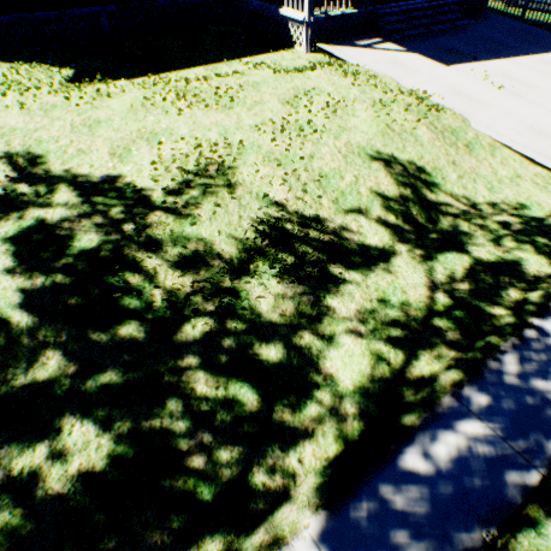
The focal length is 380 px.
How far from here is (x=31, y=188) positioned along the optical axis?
270 inches

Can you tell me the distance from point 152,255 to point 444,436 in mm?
4581

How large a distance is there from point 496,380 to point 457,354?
0.54m

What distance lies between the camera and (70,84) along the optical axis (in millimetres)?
10335

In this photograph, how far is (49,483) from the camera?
412 centimetres

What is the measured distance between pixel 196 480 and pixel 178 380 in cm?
117

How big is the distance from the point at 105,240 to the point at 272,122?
446 centimetres

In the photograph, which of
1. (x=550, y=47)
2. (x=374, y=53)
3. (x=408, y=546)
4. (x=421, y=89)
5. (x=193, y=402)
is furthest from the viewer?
(x=550, y=47)

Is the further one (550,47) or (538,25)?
(538,25)

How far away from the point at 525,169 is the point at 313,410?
7520mm

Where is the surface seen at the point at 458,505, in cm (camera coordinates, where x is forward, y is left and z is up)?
(371, -180, -224)

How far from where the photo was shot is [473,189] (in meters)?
7.62

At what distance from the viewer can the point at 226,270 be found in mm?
6060

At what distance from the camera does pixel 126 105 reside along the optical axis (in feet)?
29.7

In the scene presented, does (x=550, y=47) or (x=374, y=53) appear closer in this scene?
(x=374, y=53)

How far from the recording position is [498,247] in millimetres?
6475

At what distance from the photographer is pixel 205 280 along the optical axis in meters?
5.86

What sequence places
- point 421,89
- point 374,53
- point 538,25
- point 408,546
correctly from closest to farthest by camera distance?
1. point 408,546
2. point 421,89
3. point 374,53
4. point 538,25

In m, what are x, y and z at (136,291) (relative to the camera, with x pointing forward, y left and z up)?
(5.60, 1.94, -0.22)

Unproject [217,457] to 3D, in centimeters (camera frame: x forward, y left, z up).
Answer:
(425, 61, -194)

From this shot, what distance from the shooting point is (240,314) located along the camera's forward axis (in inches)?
212

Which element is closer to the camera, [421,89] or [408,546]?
[408,546]

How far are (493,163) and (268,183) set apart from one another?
17.3 feet
